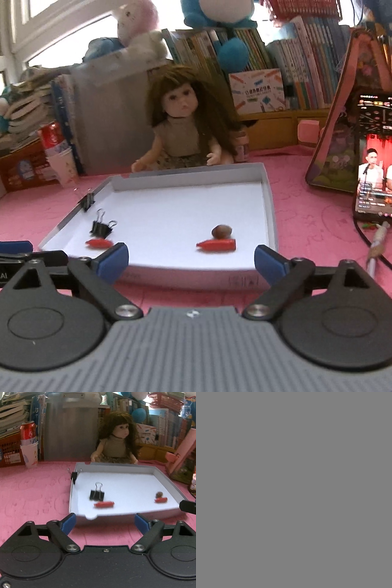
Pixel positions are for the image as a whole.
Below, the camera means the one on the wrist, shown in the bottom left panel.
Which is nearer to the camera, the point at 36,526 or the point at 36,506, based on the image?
the point at 36,526

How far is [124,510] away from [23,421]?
0.484 m

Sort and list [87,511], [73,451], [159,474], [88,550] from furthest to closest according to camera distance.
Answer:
[73,451]
[159,474]
[87,511]
[88,550]

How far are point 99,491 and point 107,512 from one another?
2.21 inches

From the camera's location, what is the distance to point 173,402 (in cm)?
38.4

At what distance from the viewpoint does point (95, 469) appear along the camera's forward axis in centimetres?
37.7

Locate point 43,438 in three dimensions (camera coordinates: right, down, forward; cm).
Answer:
(-23.3, -21.2, 40.2)

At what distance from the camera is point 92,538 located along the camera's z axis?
0.186 meters

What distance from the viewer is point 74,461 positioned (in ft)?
1.477

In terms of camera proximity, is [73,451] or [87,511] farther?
[73,451]

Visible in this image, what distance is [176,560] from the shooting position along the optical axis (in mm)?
40

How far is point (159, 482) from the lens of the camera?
362mm

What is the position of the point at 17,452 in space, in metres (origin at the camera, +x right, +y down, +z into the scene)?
(-0.354, -0.158, 0.385)

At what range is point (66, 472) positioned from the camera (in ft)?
1.218

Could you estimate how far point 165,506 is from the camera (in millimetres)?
263

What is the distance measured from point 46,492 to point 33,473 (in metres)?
0.137

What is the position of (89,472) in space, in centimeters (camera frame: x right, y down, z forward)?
(-2.8, -5.8, 37.6)

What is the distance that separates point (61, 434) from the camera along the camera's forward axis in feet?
1.371

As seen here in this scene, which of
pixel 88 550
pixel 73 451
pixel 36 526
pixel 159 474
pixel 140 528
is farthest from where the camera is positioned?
pixel 73 451

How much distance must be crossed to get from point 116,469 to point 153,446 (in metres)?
0.281

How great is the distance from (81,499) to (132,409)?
0.487 meters

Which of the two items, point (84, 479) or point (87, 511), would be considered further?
point (84, 479)
